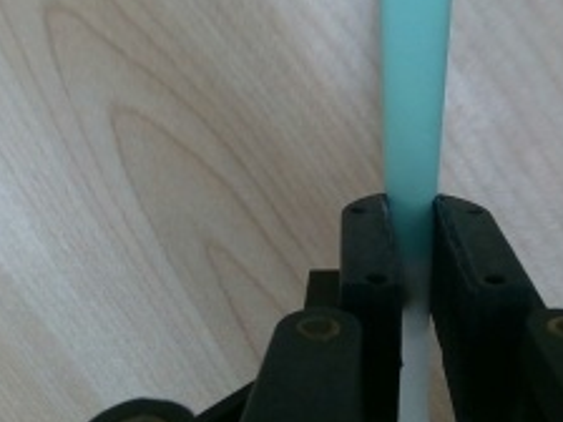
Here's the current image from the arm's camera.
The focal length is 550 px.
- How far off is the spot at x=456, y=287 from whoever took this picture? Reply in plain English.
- From the viewpoint of this photo, the spot at x=456, y=287 is 79 mm away.
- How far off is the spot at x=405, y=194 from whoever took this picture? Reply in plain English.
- From the viewpoint of this photo, the spot at x=405, y=194 is 96 mm away.
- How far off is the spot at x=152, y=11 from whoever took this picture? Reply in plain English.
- From the viewpoint of this photo, the spot at x=152, y=11 is 136 mm away.
